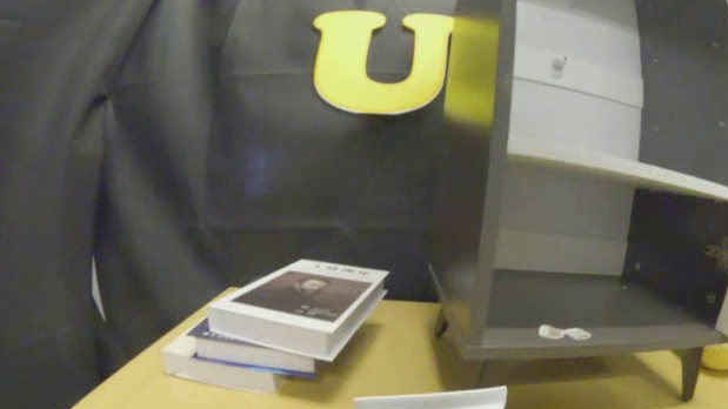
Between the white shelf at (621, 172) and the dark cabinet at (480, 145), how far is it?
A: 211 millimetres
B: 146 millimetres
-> B: 146 millimetres
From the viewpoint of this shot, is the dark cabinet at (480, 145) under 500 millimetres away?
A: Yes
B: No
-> A: Yes
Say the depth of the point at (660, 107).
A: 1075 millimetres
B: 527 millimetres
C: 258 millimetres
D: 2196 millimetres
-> B: 527 millimetres
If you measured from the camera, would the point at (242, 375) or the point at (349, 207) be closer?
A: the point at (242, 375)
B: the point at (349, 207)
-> A: the point at (242, 375)
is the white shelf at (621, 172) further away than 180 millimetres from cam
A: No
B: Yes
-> B: Yes
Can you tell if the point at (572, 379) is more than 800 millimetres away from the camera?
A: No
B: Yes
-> A: No
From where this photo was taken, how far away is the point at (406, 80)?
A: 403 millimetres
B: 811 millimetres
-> B: 811 millimetres
